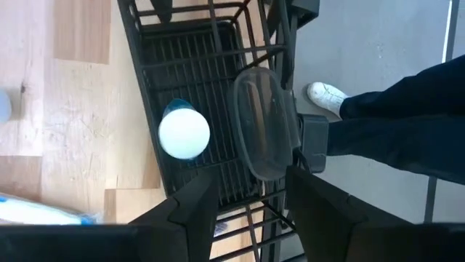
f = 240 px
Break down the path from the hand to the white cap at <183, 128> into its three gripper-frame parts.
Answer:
In the end effector's own frame, reaching the white cap at <183, 128> takes a move of 1.3 in to the left, 0.9 in up and 0.0 in back.
